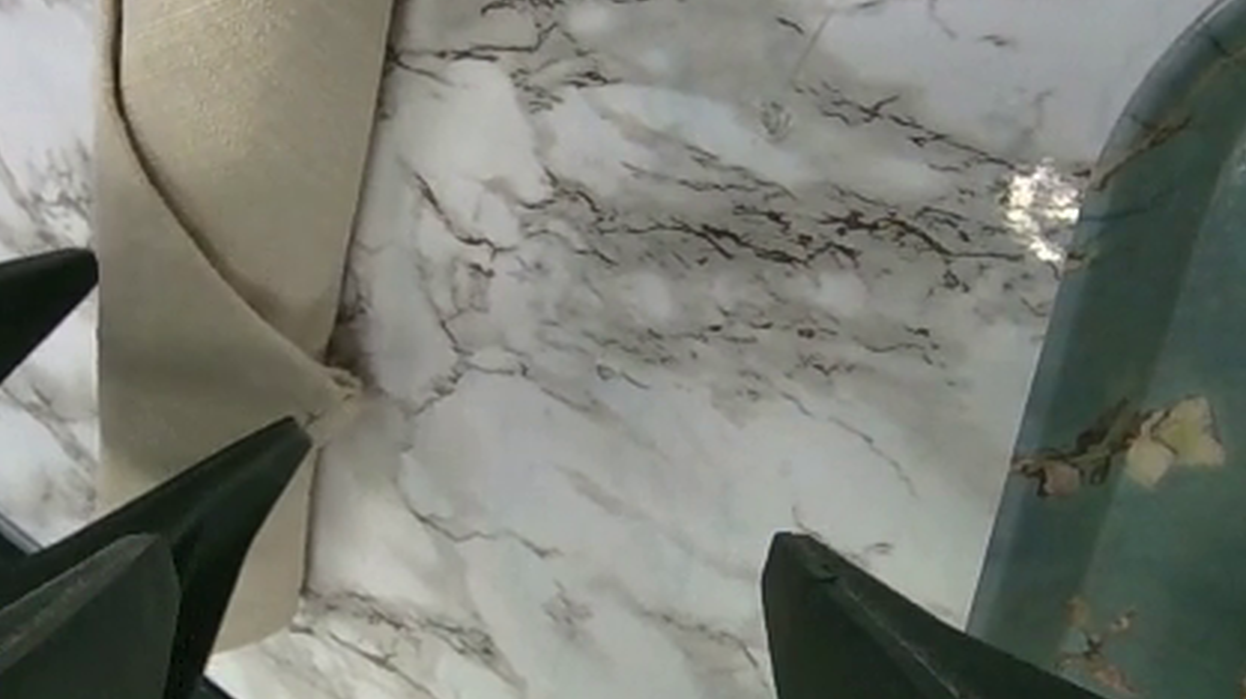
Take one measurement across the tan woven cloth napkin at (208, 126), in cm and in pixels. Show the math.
Real size ≈ 5.5 cm
Edge pixels: (97, 117), (365, 141)
Size in the image = sqrt((365 - 97)^2 + (141 - 117)^2) = 269 px
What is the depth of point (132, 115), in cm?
23.8
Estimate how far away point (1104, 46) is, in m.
0.16
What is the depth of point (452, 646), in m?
0.34
